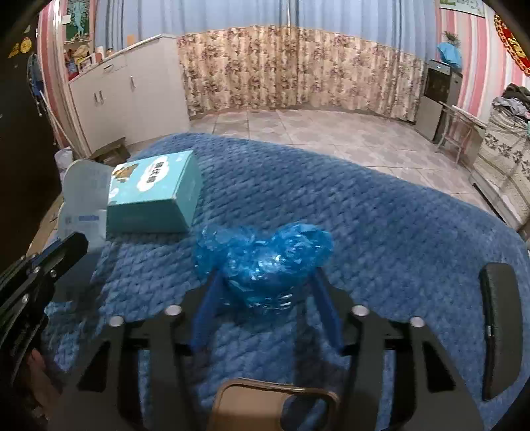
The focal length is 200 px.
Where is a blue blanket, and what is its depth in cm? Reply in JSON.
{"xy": [413, 249], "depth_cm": 14.8}
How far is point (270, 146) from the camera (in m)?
0.27
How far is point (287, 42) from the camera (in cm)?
141.6
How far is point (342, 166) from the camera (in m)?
0.22
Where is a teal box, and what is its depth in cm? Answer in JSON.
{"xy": [153, 193], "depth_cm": 14.5}
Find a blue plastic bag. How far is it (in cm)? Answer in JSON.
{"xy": [264, 271], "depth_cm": 10.8}
